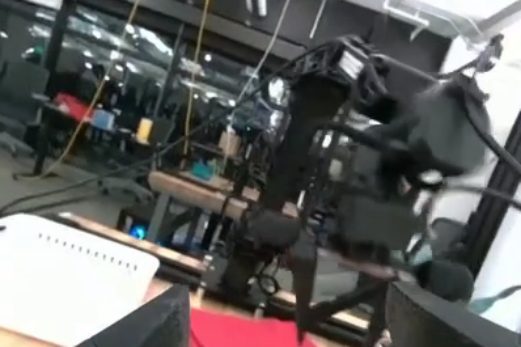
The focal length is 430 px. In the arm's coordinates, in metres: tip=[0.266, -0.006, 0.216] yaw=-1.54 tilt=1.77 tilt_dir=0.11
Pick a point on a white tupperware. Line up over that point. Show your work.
White tupperware: pixel (60, 276)
Going straight down, the gripper lands: below the picture
Error right in the picture ≈ -0.164 m
Error up in the picture ≈ 0.311 m
Picture right, in the arm's axes = (cos(yaw), sin(yaw)) = (cos(-1.54), sin(-1.54)) = (0.031, -1.000)
Picture up, in the arm's axes = (-sin(yaw), cos(yaw)) = (1.000, 0.031)
Move = error right × picture right + error up × picture up = -0.164 × (0.031, -1.000) + 0.311 × (1.000, 0.031) = (0.306, 0.174) m
Target = tip + move = (0.266, -0.006) + (0.306, 0.174) = (0.572, 0.168) m
Distance to move = √(0.306² + 0.174²) = 0.352 m
Lined up already (within 0.02 m)? 0.352 ≥ 0.02, so no
